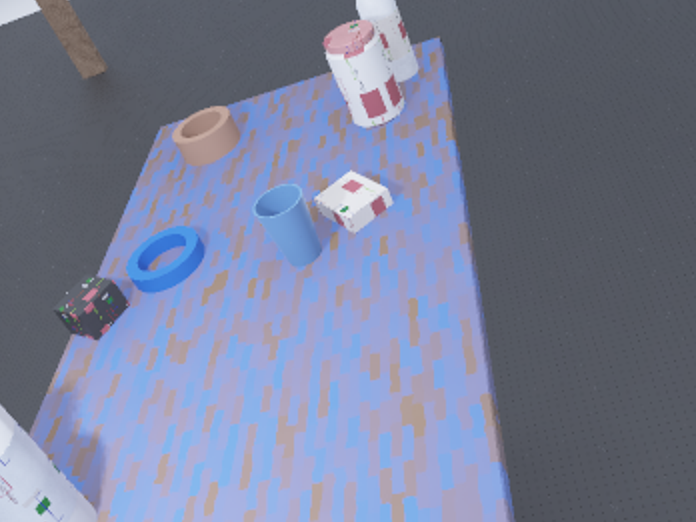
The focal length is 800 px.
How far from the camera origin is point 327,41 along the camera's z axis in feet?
3.822

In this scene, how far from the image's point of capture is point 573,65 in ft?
8.096

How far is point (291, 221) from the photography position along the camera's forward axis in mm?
976

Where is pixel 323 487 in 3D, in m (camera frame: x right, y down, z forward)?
(-0.024, 0.208, 0.772)

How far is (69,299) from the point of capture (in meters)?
1.079

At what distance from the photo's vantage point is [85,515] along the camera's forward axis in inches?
32.34

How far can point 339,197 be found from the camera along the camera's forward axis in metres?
1.067

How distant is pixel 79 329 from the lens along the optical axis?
1.075 metres

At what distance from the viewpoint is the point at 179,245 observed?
3.834 ft

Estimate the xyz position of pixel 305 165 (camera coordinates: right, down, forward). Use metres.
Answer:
(-0.066, -0.146, 1.215)

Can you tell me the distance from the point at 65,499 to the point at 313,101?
2.587 ft

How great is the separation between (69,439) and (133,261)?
28.2cm

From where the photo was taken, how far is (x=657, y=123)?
2.113 meters

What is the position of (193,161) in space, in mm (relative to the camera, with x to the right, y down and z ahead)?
(-261, -168, 1335)
